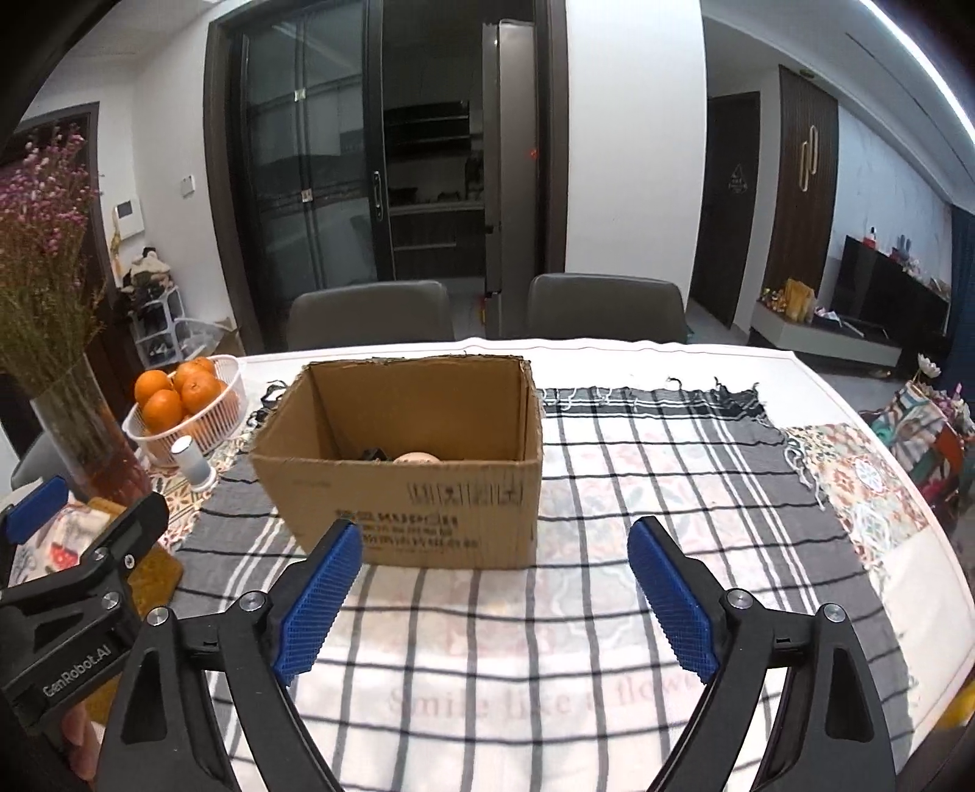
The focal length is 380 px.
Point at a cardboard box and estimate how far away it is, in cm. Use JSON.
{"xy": [462, 512], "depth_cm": 27.8}
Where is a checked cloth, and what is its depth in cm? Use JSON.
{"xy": [546, 677], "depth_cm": 25.2}
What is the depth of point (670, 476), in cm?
42.7
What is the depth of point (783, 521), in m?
0.350
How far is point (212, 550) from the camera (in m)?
0.333
